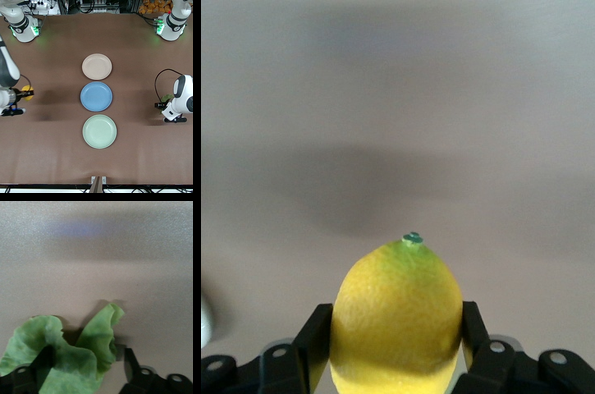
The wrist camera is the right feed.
What is the distance between the camera and the lemon at pixel [397, 317]?
=> 0.124 metres
Is the spot at pixel [573, 43] nearer than 0.11 metres to the camera or not? True or false?
=> false
Which is closer: the spot at pixel [431, 357], the spot at pixel [250, 356]?
=> the spot at pixel [431, 357]
Give me the range from the camera to the spot at pixel [321, 198].
=> 0.309 metres
The lemon at pixel [397, 317] from the spot at pixel [406, 198], distance?
=> 0.170 metres
How far away from the viewer does the spot at pixel [273, 124] sit?
=> 0.279 metres
Find the depth of the spot at pixel [502, 105].
=> 0.228 metres
Straight-line distance, the spot at pixel [273, 124] to the spot at pixel [321, 198]?
=> 0.078 metres
